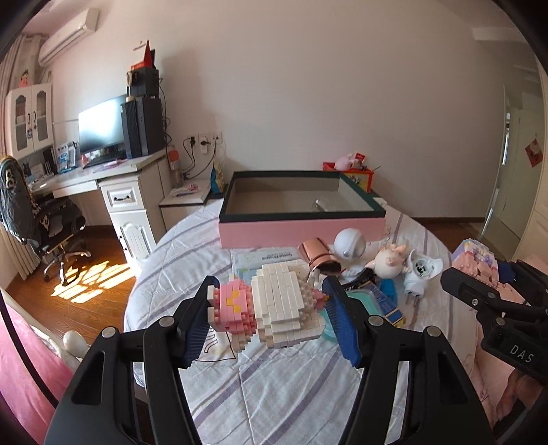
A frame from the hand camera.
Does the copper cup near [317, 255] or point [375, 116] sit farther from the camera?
Point [375, 116]
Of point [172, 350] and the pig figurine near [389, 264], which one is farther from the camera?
The pig figurine near [389, 264]
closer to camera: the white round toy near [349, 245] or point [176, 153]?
The white round toy near [349, 245]
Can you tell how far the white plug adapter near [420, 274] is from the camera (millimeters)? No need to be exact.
226 millimeters
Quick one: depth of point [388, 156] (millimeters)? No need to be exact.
1501 millimeters
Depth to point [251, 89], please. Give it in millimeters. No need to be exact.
1226 millimeters
